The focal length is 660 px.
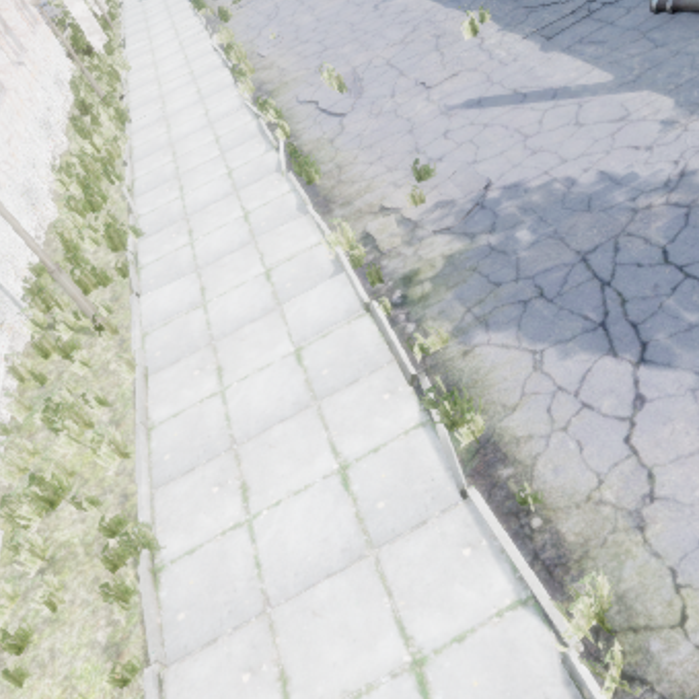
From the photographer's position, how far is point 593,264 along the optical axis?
710 cm

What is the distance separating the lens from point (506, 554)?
5.30 meters

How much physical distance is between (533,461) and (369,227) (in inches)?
182

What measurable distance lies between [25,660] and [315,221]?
6394 millimetres

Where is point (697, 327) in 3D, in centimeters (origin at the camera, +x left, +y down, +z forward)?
(-329, -21, 598)

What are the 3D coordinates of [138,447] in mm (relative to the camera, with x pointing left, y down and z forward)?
(2360, 1076, 7770)

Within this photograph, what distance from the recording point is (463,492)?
5.71 metres

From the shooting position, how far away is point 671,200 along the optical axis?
7303mm

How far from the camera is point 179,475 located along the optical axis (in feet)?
24.3

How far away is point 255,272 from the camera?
9722mm

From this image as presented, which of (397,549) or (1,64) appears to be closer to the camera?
(397,549)

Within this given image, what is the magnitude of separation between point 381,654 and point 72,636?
309 cm

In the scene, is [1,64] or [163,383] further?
[1,64]

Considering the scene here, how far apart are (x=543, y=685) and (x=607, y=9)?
11564 millimetres

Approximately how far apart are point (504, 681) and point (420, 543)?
127cm

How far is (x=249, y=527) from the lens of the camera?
6.53 metres

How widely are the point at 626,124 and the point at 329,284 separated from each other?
4689mm

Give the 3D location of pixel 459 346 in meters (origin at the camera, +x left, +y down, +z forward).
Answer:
(-1.20, -0.05, 7.05)

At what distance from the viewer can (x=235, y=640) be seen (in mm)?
5773

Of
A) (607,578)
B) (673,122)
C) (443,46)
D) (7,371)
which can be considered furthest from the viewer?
(443,46)

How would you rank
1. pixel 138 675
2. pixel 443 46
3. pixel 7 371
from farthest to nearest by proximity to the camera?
1. pixel 443 46
2. pixel 7 371
3. pixel 138 675

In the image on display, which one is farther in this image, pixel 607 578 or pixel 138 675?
pixel 138 675

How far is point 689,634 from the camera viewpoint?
4405 mm
